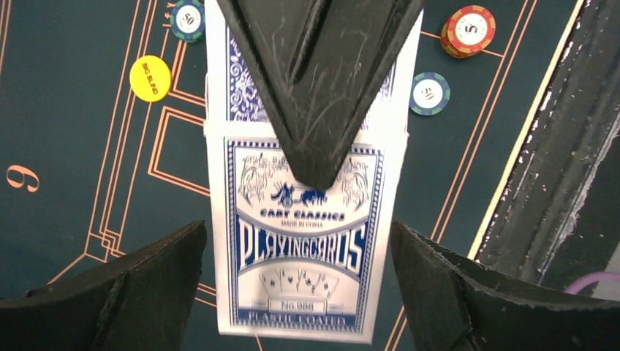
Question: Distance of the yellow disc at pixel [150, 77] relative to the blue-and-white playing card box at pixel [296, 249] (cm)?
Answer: 30.8 centimeters

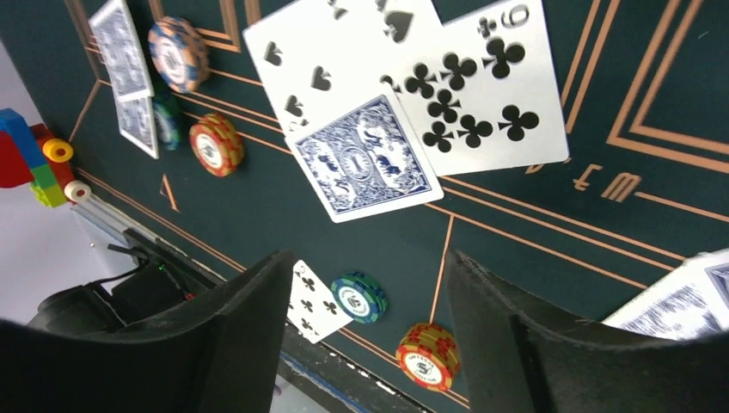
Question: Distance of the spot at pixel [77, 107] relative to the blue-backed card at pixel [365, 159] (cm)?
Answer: 37.5 centimeters

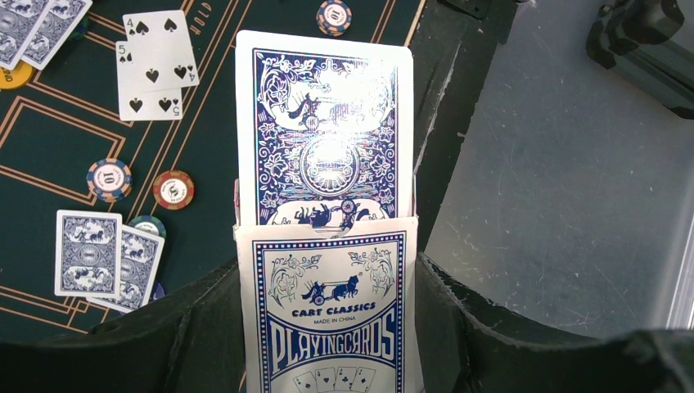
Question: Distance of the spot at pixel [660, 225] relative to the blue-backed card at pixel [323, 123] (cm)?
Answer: 62.1 centimeters

